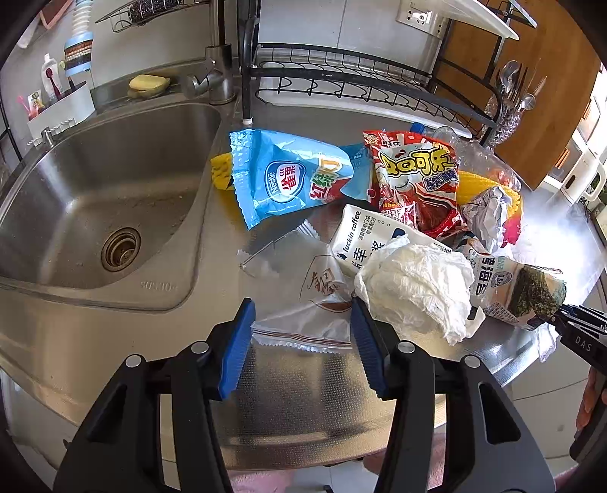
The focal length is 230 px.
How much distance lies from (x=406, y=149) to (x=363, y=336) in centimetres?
17.3

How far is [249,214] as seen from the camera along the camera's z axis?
0.13m

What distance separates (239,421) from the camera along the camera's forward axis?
0.10m

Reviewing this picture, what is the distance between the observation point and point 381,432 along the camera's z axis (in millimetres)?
99

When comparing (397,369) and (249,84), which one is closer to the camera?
(397,369)

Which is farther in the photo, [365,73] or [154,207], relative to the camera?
[154,207]

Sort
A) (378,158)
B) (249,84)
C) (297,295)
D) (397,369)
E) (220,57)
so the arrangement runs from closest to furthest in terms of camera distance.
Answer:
(397,369), (297,295), (378,158), (249,84), (220,57)

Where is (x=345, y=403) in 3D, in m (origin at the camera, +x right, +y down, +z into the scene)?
(0.023, 0.091, 0.109)

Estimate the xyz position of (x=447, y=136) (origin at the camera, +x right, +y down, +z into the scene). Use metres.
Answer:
(0.172, -0.130, 0.220)

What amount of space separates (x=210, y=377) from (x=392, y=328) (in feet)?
0.24

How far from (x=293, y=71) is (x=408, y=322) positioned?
24.9cm

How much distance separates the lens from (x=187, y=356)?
69 mm

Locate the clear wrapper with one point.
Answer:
(303,314)

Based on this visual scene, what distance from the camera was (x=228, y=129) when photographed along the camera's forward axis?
25.4cm

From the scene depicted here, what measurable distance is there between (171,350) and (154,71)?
0.54 meters

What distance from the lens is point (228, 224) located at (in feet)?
0.56

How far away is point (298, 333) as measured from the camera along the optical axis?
0.13 meters

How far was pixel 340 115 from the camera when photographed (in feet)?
0.91
